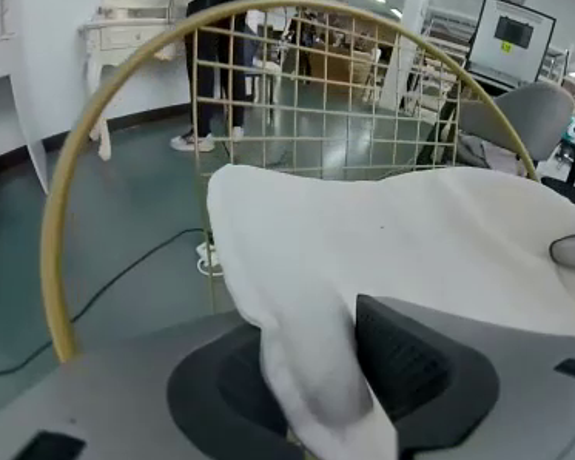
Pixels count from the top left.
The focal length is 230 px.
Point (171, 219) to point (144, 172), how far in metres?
0.44
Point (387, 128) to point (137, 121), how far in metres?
2.30
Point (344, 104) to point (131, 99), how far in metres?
2.42
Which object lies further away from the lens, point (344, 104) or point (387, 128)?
point (344, 104)
